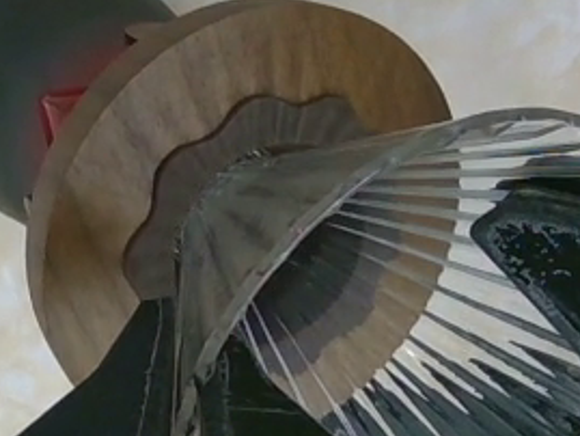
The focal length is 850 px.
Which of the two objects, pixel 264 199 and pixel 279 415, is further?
pixel 264 199

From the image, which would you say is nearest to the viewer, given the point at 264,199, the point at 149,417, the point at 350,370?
the point at 149,417

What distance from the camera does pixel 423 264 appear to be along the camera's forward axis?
0.614 feet

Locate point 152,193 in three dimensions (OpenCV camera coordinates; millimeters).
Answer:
(-26, -5, 159)

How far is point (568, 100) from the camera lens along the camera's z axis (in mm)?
422

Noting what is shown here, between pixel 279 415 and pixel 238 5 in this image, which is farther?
pixel 238 5

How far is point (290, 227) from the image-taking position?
126mm

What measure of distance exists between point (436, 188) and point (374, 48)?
3.1cm

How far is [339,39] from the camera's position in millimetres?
168

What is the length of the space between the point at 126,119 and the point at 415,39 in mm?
232

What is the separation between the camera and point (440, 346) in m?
0.20

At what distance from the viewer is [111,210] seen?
156 millimetres

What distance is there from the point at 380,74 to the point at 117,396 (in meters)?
0.10

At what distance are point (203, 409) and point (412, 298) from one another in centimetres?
10.2

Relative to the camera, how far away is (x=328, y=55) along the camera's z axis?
6.63 inches

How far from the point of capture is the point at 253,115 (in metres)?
0.16

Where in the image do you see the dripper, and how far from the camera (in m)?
(406, 260), 0.188 m

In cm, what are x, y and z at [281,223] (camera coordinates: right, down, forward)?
(-0.2, 0.1, 13.0)
